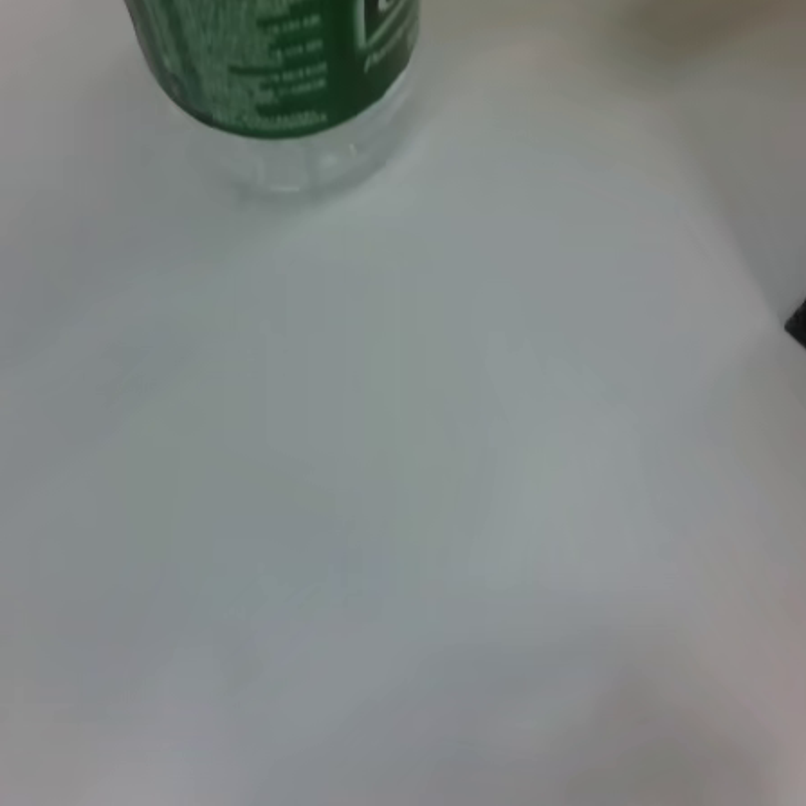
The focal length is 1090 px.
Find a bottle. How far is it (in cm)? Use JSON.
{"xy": [289, 74], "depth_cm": 20.4}
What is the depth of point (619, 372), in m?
0.237
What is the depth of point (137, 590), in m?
0.228
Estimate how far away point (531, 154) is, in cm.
25.4
